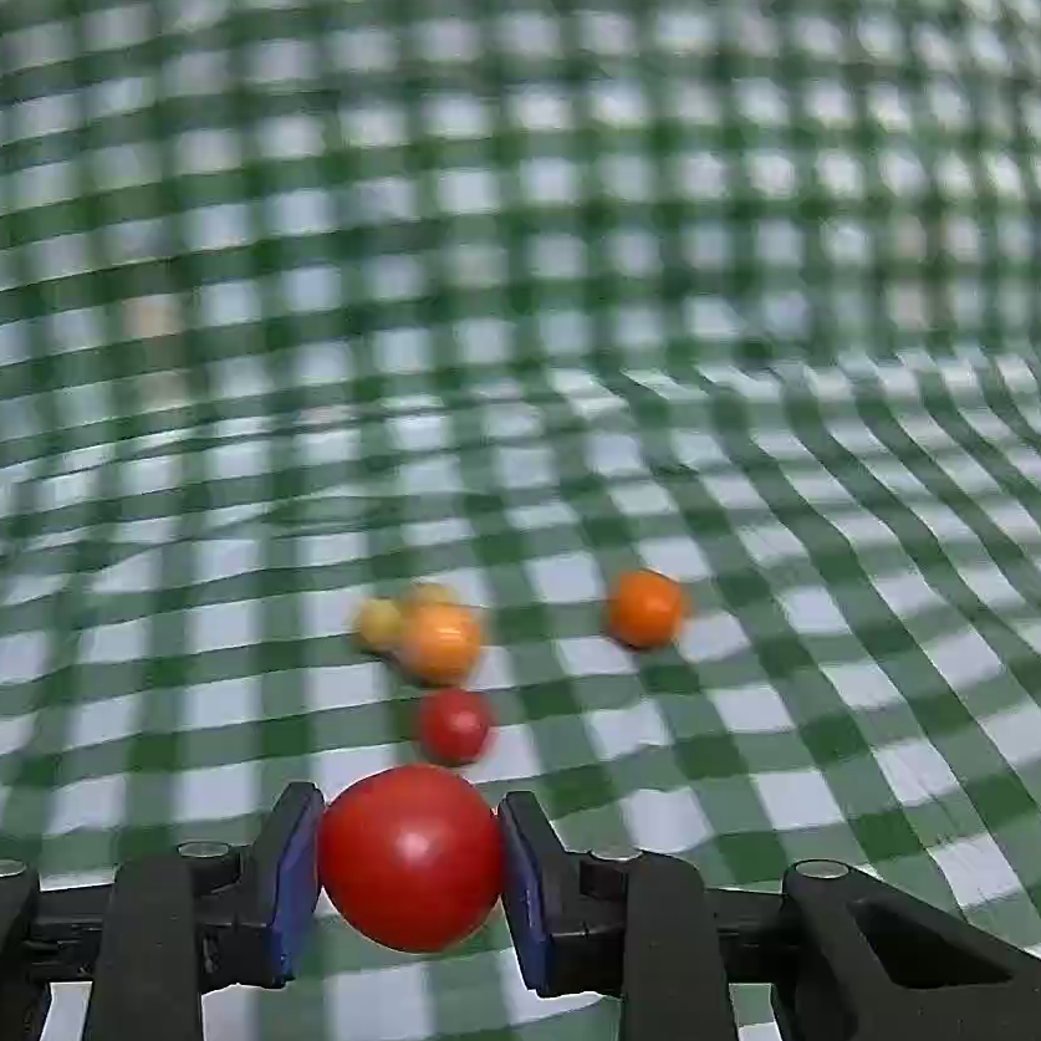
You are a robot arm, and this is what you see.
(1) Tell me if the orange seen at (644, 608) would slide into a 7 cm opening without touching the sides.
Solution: Yep
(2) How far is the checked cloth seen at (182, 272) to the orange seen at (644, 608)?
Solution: The actual distance between the checked cloth seen at (182, 272) and the orange seen at (644, 608) is close to 41.3 cm.
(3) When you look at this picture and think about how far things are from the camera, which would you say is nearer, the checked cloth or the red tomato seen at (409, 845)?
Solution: Comparing the checked cloth with the red tomato seen at (409, 845), the nearer to the camera is the red tomato.
